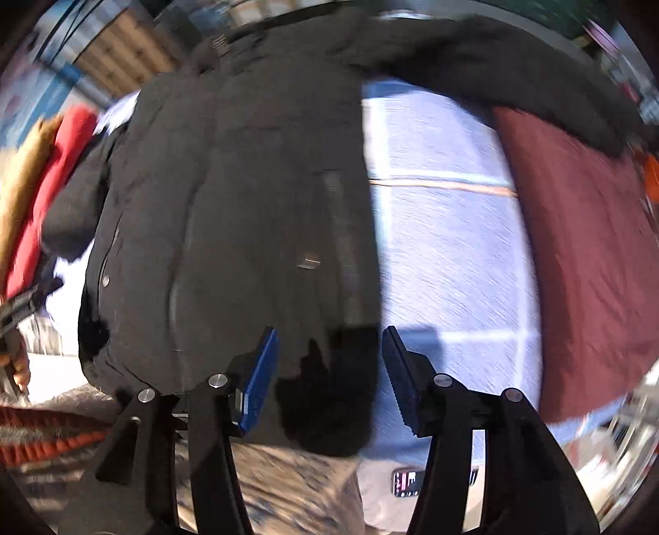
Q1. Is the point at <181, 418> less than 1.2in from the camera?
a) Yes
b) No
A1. b) No

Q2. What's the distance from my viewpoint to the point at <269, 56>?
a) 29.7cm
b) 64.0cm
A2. a) 29.7cm

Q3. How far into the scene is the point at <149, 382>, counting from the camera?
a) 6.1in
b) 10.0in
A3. b) 10.0in

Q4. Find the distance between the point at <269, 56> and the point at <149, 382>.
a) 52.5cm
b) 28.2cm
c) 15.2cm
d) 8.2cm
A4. a) 52.5cm

